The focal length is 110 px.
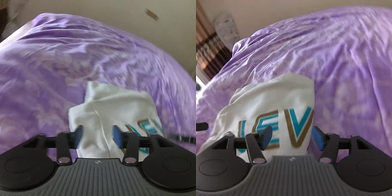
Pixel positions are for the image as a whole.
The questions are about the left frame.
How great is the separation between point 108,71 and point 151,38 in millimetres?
1785

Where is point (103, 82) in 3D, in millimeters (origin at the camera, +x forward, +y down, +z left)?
(331, -47, -15)

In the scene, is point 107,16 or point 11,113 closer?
point 11,113

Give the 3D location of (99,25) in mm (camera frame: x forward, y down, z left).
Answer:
(729, -555, -13)

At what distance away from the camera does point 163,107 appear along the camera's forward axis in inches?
15.51

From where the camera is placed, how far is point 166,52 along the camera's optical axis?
5.829ft

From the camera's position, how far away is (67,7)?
1145mm

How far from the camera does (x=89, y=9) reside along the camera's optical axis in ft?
3.975

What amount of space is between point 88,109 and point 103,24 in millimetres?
832

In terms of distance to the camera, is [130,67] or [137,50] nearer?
[130,67]

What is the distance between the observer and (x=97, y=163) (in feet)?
0.187

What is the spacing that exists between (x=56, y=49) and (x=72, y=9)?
4.627 ft

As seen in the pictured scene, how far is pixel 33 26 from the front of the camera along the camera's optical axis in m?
0.446

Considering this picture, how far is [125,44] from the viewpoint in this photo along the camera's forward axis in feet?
2.323

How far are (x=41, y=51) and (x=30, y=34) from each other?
0.550ft

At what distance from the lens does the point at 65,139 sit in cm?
8.5

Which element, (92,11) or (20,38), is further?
(92,11)
